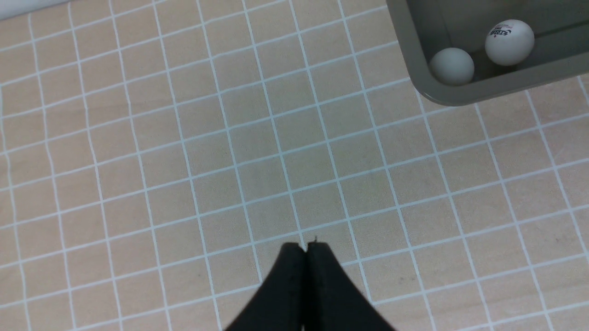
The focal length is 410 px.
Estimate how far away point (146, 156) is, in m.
0.430
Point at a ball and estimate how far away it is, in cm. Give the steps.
Position in the image: (510, 37)
Opposite edges: (509, 19), (509, 65)
Apparent size = 65 - 19 = 46 px
Actual size ≈ 3.9 cm
Distance = focal length × actual size / apparent size = 410 × 3.9 / 46 = 34.8 cm
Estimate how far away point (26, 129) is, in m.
0.453
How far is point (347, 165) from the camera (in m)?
0.402
